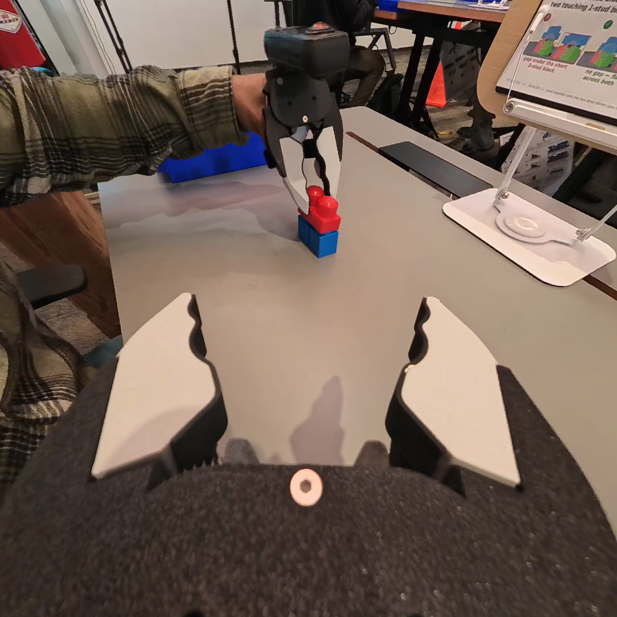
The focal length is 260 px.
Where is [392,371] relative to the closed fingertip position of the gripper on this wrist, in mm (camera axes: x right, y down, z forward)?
(92, 78, 138)

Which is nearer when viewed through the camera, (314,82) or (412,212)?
(314,82)

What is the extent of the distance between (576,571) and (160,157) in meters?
0.464

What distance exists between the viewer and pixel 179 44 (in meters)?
3.653

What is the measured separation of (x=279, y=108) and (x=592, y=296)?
46.9 centimetres

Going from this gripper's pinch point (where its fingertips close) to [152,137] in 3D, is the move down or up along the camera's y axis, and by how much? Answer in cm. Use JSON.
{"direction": "up", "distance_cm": 20.5}

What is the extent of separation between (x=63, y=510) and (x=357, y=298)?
31.8 cm

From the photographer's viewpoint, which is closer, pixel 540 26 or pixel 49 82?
pixel 49 82

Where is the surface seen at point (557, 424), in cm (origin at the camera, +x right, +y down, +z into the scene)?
(24.2, 11.3, 25.1)

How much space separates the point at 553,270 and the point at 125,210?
0.692 meters

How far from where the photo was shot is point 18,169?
11.69 inches

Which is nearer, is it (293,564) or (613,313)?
(293,564)

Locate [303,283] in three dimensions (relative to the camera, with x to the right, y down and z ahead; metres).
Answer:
(-0.006, -0.034, 0.358)

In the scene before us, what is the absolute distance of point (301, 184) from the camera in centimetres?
33.0

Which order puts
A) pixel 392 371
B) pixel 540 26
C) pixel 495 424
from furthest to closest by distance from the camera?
1. pixel 540 26
2. pixel 392 371
3. pixel 495 424

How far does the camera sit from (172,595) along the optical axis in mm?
37

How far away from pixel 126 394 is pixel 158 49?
543.7 centimetres

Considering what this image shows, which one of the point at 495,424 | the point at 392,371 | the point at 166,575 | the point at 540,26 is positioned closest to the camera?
the point at 166,575

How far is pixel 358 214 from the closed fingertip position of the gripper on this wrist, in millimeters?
364

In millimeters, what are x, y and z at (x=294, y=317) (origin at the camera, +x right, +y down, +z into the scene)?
(-17, 12, 323)

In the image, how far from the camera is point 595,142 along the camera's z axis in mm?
297

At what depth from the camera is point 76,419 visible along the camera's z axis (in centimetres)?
6.4

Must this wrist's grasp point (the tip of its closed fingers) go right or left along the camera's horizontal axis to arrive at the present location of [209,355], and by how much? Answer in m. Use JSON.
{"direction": "left", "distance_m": 0.112}

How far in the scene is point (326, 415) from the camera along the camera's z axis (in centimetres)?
25.4

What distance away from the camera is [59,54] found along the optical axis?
307.2 centimetres

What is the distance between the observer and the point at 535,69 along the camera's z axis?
0.322 metres
